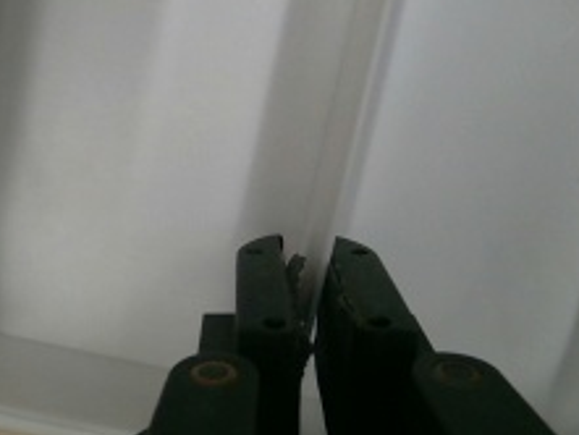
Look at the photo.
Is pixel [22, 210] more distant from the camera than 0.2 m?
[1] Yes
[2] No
2
